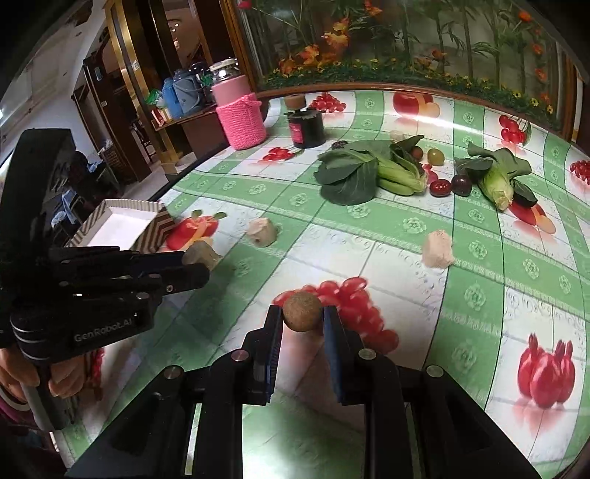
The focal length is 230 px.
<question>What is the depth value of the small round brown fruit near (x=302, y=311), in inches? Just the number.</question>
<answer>4.5</answer>
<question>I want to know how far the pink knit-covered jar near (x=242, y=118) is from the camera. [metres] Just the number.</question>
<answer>0.349</answer>
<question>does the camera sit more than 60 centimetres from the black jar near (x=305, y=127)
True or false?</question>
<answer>False.</answer>
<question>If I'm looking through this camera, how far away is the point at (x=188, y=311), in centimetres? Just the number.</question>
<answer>18.0</answer>
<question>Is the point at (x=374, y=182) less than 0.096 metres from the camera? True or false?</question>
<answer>False.</answer>
